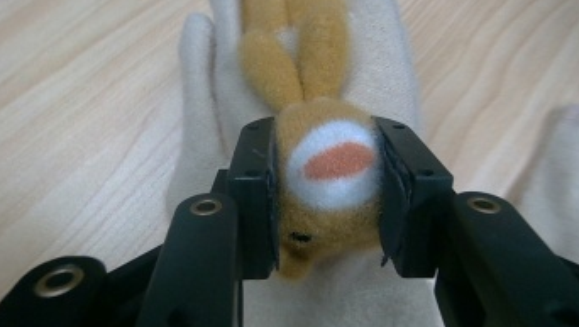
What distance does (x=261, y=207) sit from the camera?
3.10 inches

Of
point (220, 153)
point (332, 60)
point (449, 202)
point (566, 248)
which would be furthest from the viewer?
point (566, 248)

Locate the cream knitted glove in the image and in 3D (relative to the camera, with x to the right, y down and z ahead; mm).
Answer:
(380, 61), at (32, -36, 130)

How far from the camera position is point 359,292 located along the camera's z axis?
0.15 m

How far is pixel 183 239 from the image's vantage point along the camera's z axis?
6.5 cm

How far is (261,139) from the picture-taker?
94 millimetres

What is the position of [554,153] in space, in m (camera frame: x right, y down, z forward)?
(0.143, -0.006, 0.193)

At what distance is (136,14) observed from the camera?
0.688 feet

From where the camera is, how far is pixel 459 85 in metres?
0.20

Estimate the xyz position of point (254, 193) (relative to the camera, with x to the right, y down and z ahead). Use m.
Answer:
(-0.007, 0.006, 0.078)

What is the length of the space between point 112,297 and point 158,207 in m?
0.12

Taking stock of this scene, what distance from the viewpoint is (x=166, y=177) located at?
0.600 ft

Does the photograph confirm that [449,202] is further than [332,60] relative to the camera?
No

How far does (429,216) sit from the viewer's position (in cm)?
7.9

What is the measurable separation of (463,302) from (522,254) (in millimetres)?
16

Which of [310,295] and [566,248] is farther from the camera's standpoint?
[566,248]

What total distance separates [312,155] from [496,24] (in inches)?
7.43

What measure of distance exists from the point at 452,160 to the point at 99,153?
181 mm
